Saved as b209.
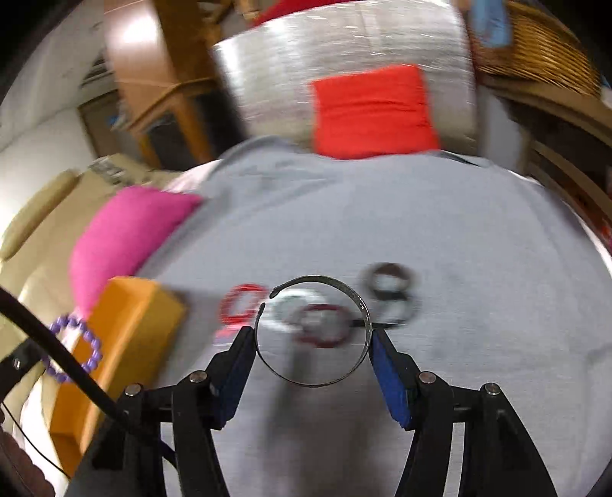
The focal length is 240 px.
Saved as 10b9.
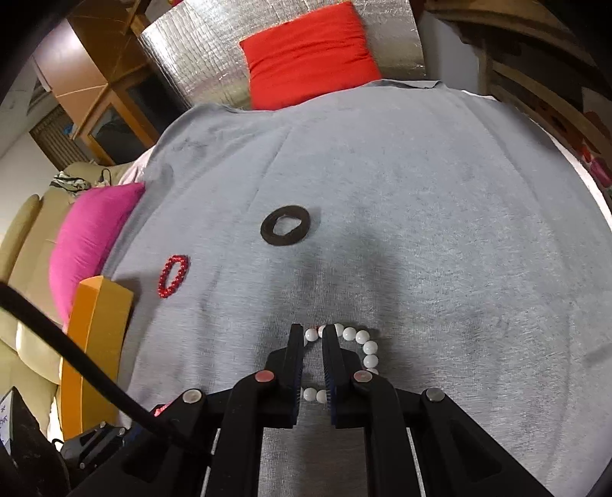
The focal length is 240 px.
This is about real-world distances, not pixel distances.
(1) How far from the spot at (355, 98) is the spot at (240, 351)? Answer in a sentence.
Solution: A straight line from the spot at (240, 351) to the spot at (355, 98) would be 49.8 cm long.
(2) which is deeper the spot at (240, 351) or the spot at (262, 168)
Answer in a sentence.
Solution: Comparing how far the spot at (240, 351) and the spot at (262, 168) are from the camera, the farther is the spot at (262, 168).
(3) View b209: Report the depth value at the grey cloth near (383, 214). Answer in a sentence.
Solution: From where the picture was taken, the grey cloth near (383, 214) is about 34.7 cm away.
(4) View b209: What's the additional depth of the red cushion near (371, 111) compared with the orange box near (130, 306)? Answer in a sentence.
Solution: Compared with the orange box near (130, 306), the red cushion near (371, 111) is farther from the lens by 26.1 cm.
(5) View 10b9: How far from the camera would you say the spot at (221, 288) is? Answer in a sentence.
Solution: In camera coordinates, the spot at (221, 288) has a depth of 23.1 cm.
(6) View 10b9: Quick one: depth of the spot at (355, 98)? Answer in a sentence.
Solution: From where the picture was taken, the spot at (355, 98) is about 39.1 cm away.
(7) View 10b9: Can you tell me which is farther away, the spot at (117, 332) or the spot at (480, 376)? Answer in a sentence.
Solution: Depth comparison of the spot at (117, 332) and the spot at (480, 376): the farther is the spot at (117, 332).
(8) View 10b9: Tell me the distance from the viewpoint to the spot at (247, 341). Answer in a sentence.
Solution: The spot at (247, 341) lies at roughly 18.9 cm from the camera.
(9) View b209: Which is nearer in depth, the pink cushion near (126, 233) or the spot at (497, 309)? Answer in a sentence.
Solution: Of the pink cushion near (126, 233) and the spot at (497, 309), nearest the camera position is the spot at (497, 309).
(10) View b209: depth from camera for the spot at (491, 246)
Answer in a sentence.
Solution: The spot at (491, 246) sits 24.1 cm from the camera.
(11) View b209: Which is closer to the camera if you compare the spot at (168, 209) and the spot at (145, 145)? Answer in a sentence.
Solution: When the spot at (168, 209) and the spot at (145, 145) are compared by distance to the camera, the closer is the spot at (168, 209).
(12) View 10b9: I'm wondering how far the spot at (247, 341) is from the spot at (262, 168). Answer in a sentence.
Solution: Between the spot at (262, 168) and the spot at (247, 341), the distance is 26.0 cm.
